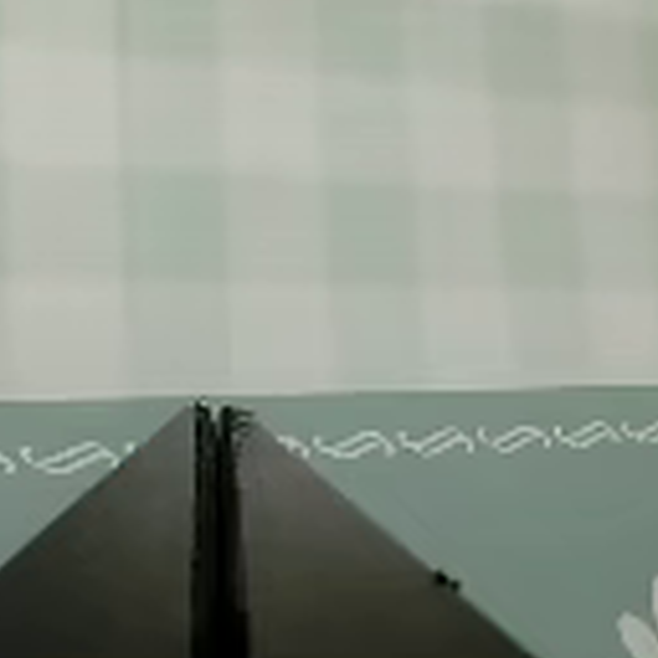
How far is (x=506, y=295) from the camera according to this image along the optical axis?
481 mm

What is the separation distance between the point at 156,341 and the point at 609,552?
7.85 inches

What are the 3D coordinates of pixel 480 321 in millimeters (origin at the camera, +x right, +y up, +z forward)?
(57, 3, 474)

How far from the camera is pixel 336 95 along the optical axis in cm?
45.5

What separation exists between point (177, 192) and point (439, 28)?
0.133 m

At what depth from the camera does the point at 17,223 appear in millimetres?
392

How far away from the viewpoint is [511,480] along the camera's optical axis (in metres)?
0.472

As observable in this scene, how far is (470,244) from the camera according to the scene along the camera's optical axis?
1.562 ft

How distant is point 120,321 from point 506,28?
20.4 cm

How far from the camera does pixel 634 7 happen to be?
0.529 m

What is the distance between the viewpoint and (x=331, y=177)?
0.450 meters

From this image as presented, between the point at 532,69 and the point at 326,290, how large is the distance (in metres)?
0.135

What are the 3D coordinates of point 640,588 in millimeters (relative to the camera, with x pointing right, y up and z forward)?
(120, -100, 494)

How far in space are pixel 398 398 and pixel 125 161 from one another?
0.131 metres

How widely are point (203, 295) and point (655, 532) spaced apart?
209 millimetres

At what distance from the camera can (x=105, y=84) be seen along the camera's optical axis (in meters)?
0.411

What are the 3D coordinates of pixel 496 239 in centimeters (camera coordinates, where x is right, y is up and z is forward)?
(6.4, 3.5, 48.2)

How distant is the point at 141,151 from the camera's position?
415mm
